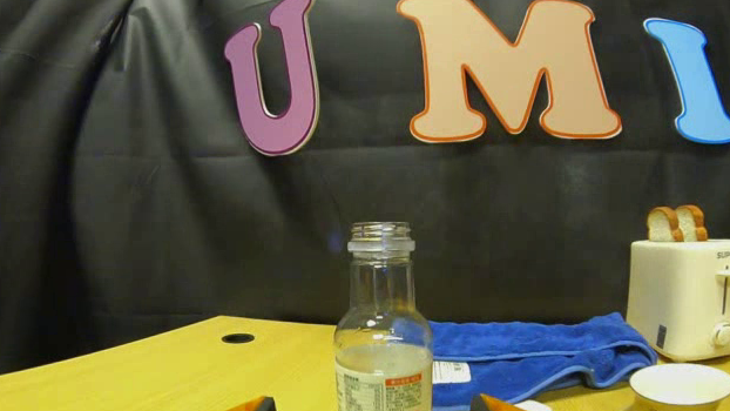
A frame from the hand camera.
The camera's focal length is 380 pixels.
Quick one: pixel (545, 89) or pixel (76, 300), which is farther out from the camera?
Pixel (76, 300).
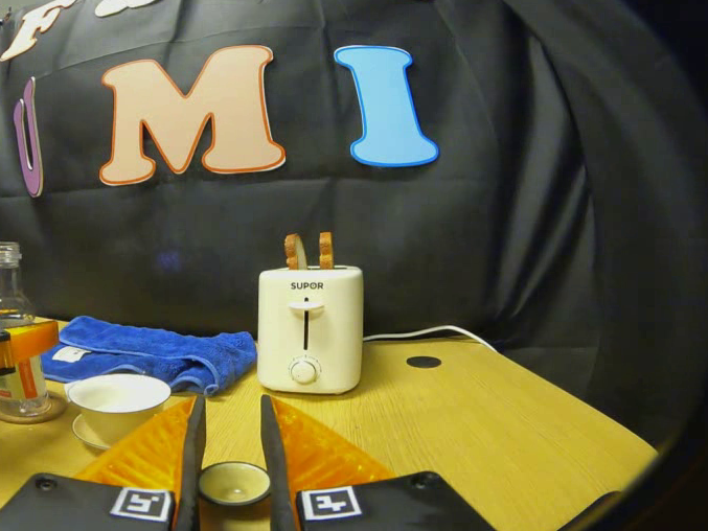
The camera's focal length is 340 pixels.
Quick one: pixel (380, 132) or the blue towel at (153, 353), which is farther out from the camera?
Pixel (380, 132).
